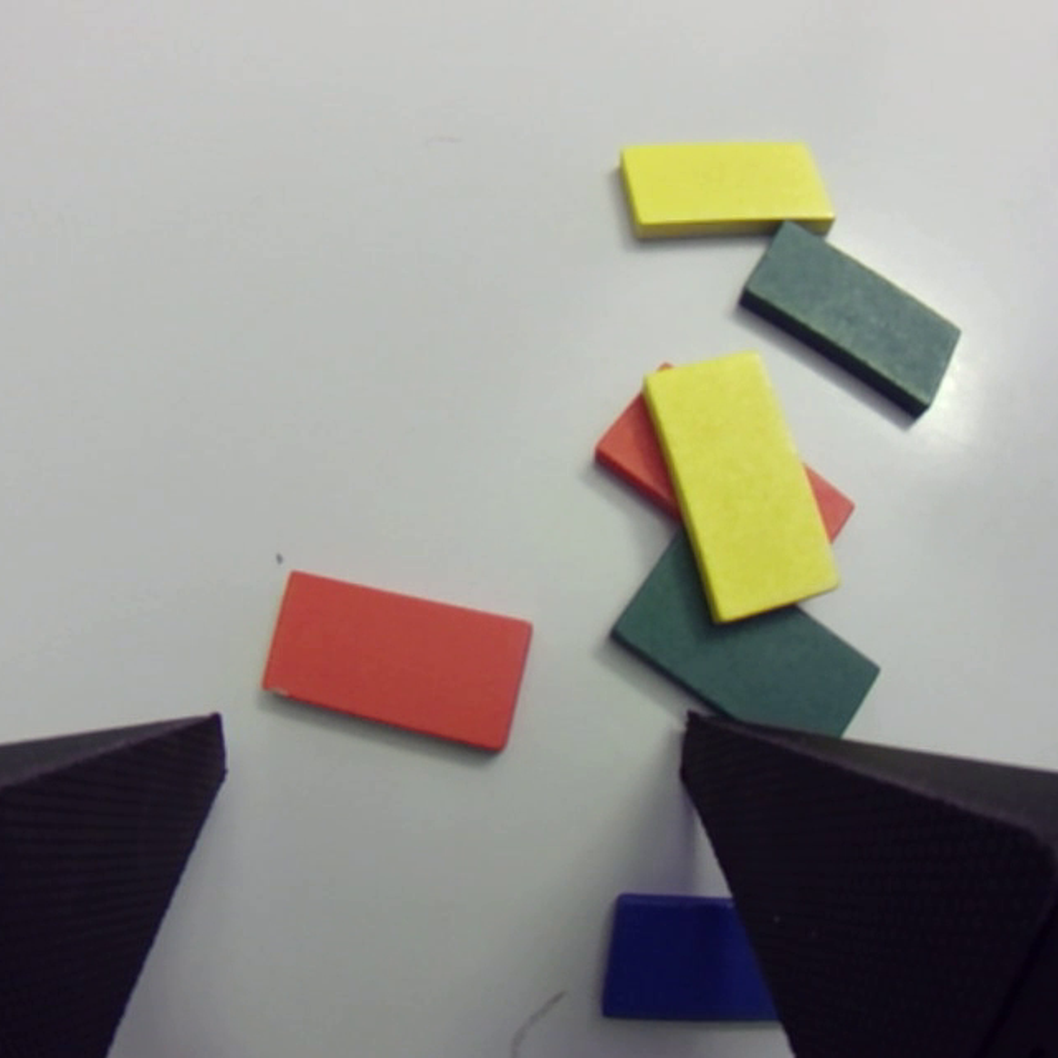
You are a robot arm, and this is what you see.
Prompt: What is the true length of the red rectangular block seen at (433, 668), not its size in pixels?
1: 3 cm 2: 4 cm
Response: 2: 4 cm

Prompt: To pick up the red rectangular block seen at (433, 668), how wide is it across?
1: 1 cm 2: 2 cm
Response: 2: 2 cm

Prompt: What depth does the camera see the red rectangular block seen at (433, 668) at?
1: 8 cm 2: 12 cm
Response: 2: 12 cm

